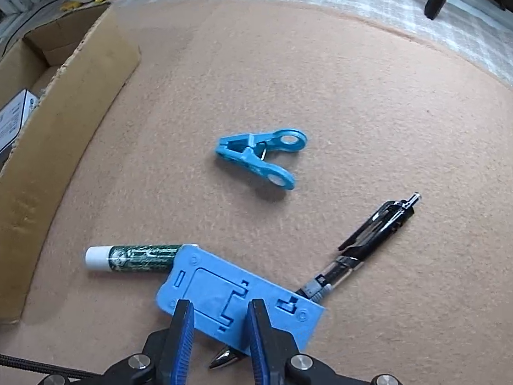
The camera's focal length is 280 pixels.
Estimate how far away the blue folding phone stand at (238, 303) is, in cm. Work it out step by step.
Physical span ≈ 3.6 cm
Endpoints: (221, 341), (253, 274)
Span in pixels = √((253 − 221)² + (341 − 274)²) = 74 px
Distance from the camera = focal length × physical span / span in pixels = 280 × 3.6 / 74 = 13.6 cm
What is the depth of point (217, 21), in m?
0.21
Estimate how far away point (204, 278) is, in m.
0.14
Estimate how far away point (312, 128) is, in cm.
16.2
